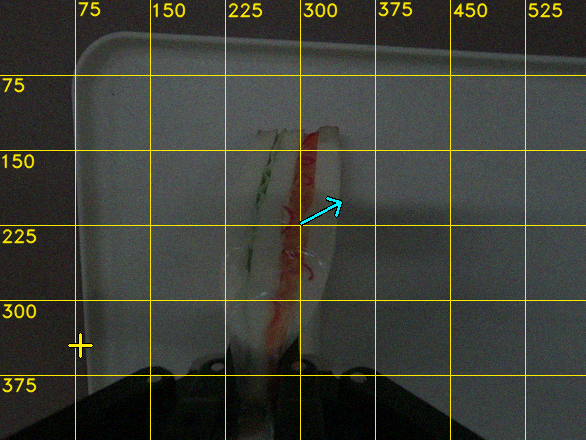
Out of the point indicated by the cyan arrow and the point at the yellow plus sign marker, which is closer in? The point indicated by the cyan arrow.
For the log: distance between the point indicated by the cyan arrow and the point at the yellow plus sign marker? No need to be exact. Roughly 21 cm.
